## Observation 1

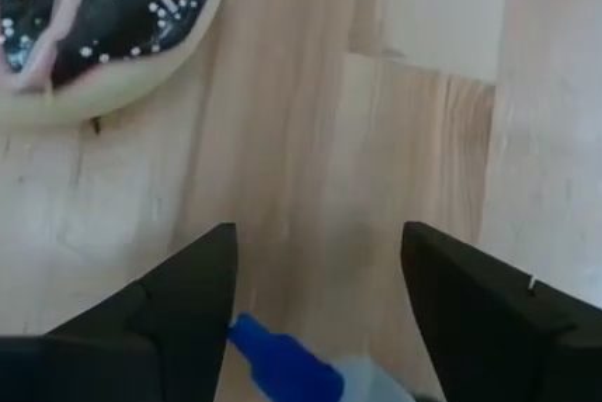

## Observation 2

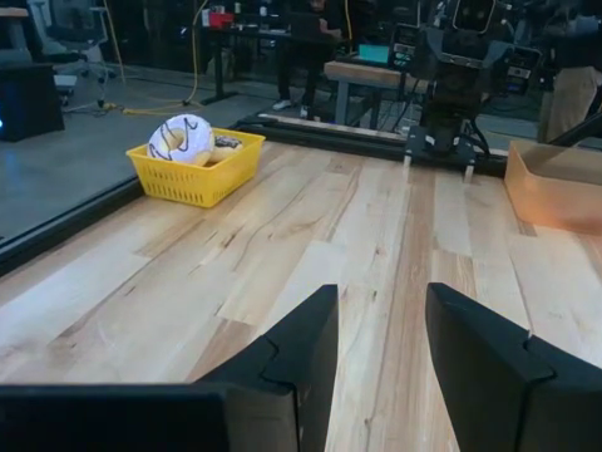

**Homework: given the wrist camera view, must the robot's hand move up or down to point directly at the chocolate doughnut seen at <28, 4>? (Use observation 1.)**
up

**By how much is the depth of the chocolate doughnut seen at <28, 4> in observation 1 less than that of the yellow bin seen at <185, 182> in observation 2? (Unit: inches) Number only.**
15.6

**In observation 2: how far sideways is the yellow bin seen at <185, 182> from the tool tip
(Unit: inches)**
8.1 left

